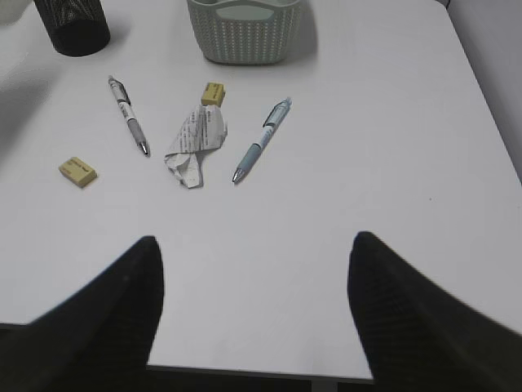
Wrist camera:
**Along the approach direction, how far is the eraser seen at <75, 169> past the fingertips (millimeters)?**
283 mm

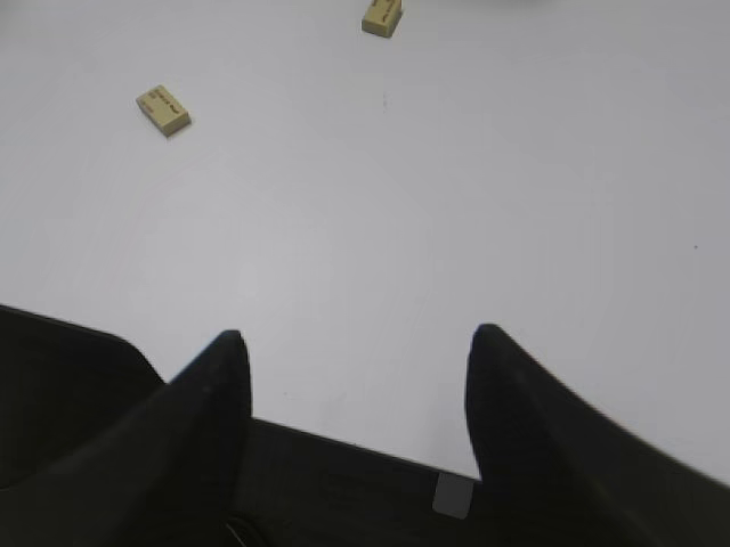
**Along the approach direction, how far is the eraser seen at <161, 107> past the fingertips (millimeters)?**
289 mm

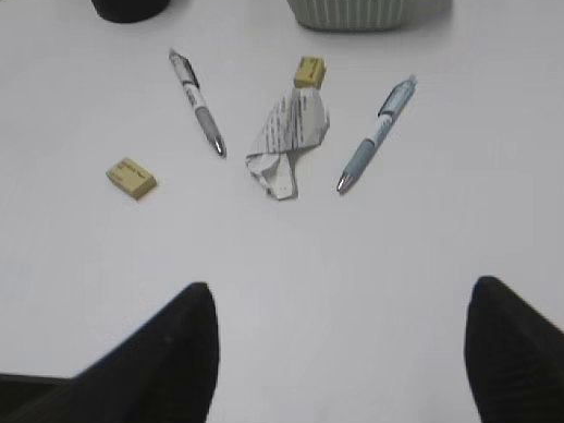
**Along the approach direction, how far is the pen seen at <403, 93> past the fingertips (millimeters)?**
362 mm

